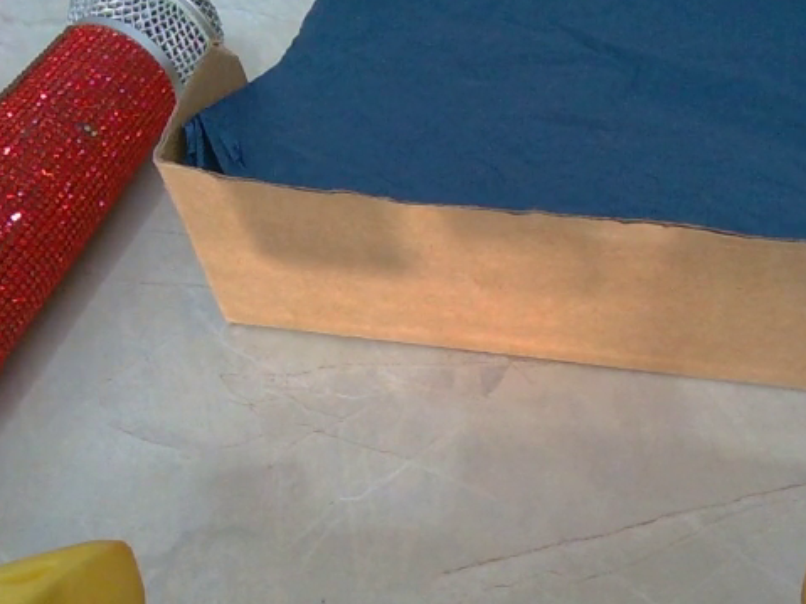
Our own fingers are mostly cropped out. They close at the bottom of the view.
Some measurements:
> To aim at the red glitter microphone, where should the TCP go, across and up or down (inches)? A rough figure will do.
5 inches to the left / 1 inch up
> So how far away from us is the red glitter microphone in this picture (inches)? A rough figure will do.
around 7 inches
